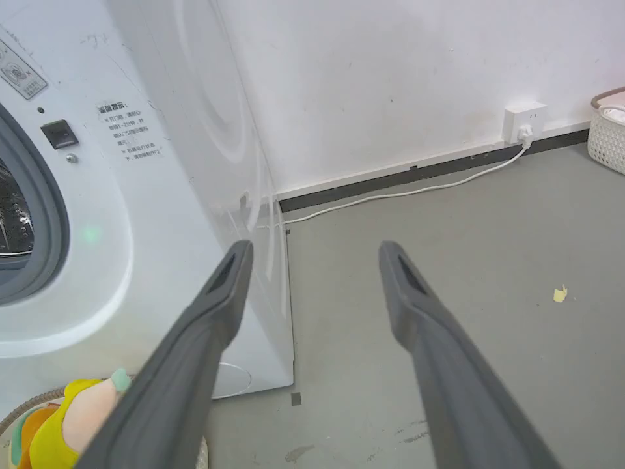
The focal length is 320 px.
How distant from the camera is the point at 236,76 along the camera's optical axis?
656mm

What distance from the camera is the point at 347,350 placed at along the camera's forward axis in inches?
22.88

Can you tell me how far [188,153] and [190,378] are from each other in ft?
0.822

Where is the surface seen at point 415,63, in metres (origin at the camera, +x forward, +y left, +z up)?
(0.736, -0.240, 0.402)

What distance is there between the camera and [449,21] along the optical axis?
69.3 cm

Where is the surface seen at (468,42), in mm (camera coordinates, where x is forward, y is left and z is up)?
(722, -360, 444)

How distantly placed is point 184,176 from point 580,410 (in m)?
0.596

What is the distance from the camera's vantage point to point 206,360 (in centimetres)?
7.0

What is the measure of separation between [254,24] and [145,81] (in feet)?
1.771

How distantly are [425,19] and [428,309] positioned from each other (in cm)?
80.8

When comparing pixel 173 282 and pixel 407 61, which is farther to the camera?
pixel 407 61

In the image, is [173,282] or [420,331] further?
[173,282]

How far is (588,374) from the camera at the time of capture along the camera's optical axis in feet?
1.544

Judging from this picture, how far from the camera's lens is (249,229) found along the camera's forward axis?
0.446m

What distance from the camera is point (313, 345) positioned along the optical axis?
0.602 m

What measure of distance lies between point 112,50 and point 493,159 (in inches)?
37.26

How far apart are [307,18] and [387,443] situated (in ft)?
2.620

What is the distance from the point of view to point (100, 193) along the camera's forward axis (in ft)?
0.974

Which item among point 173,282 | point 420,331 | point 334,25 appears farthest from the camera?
point 334,25

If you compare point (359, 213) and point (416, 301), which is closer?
point (416, 301)

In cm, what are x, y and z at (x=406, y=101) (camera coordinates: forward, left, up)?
(78.8, -23.4, 33.2)

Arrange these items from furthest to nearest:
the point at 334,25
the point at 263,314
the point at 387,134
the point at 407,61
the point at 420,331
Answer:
the point at 387,134 > the point at 407,61 > the point at 334,25 > the point at 263,314 > the point at 420,331

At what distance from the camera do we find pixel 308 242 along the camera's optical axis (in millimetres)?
827
